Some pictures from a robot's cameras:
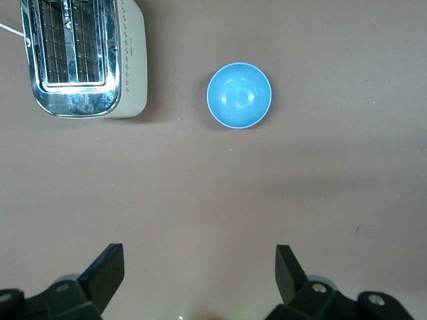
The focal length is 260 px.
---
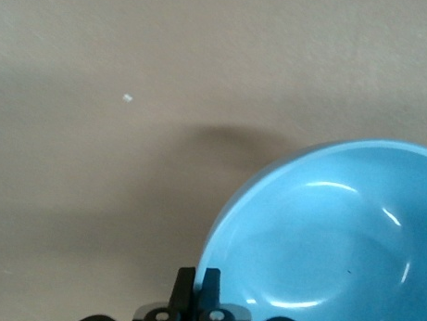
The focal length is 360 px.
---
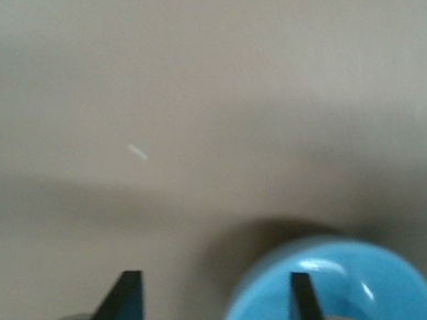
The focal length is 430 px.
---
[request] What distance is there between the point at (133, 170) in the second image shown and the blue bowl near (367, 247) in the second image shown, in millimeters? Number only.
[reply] 138
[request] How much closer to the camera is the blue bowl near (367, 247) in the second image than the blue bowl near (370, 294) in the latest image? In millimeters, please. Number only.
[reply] 77
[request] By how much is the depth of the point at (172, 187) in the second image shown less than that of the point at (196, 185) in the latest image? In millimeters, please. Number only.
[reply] 41
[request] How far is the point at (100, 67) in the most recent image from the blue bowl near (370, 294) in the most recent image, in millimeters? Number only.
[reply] 211
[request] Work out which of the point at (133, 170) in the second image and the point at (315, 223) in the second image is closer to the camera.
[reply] point at (315, 223) in the second image
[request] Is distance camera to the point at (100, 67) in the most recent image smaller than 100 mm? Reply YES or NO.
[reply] NO
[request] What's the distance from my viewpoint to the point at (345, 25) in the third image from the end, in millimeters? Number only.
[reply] 555
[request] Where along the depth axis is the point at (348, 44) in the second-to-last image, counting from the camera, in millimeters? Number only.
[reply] 211
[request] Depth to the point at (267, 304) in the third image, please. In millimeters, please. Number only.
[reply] 260
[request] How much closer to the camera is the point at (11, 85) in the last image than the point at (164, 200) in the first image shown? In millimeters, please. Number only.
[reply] 396
